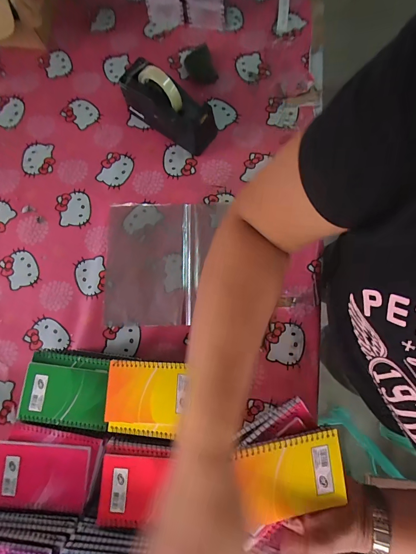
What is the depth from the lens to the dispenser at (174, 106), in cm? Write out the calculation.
Edge pixels: (123, 74), (213, 140)
True size across the view ≈ 23.2 cm
Apparent size = √((213 − 123)² + (140 − 74)²) = 112 px
Focal length ≈ 310 px
Distance from the camera = focal length × true size ÷ apparent size = 310 × 23.2 ÷ 112 = 64.2 cm
